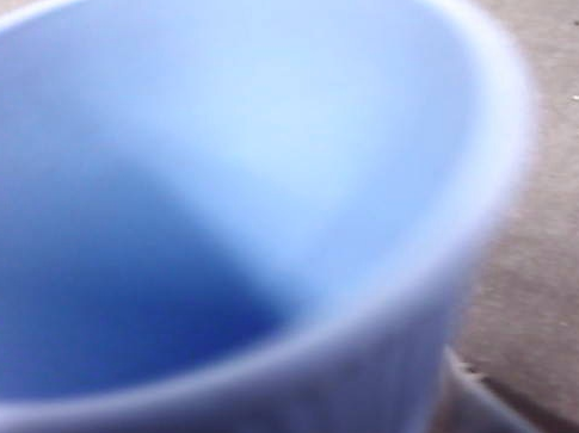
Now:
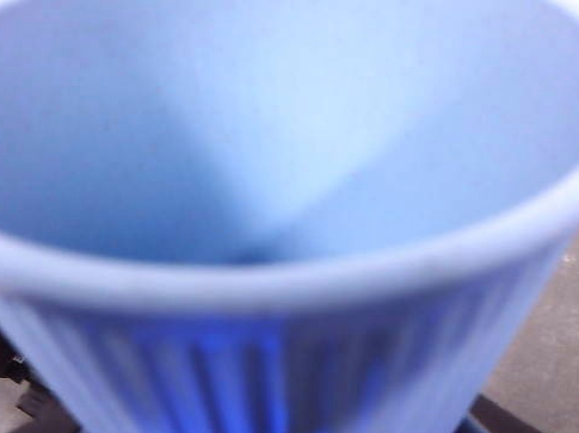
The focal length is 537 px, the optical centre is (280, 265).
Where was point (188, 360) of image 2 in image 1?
moved
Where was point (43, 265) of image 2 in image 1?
moved
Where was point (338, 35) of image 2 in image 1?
out of view
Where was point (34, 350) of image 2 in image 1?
moved
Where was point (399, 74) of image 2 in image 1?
out of view
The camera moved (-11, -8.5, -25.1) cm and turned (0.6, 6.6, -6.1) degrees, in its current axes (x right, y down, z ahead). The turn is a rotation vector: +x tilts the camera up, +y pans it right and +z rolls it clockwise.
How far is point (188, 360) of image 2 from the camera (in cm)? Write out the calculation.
Match in image 1: it moved, so can't triangulate
Estimated depth ≈ 5.1 cm
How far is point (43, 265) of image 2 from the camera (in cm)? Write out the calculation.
Match in image 1: it moved, so can't triangulate
Estimated depth ≈ 4.8 cm
